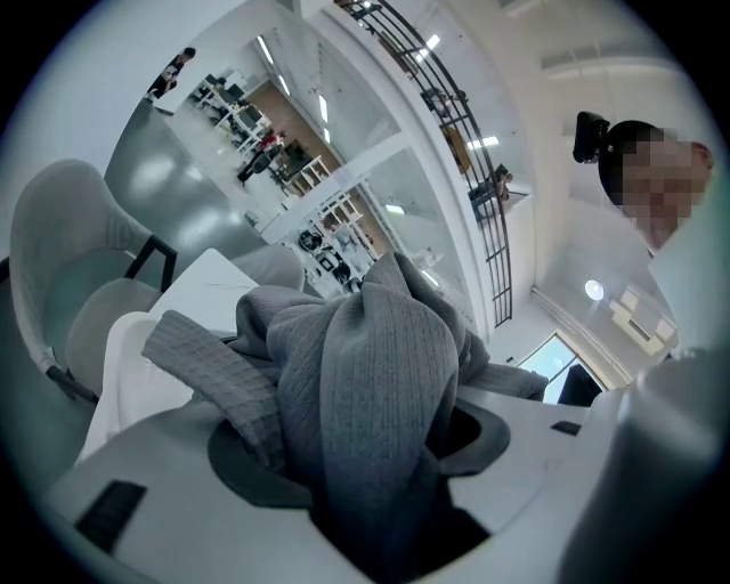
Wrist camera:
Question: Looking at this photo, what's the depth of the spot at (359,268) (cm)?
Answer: Around 299.0 centimetres.

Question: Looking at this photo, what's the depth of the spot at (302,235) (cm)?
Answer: Around 251.1 centimetres.

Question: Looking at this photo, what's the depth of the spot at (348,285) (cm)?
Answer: Around 323.3 centimetres.

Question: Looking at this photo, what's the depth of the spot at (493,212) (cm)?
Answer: Around 283.2 centimetres.

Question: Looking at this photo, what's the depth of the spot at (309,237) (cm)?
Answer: Around 259.1 centimetres.

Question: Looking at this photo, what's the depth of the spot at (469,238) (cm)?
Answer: Around 277.0 centimetres.

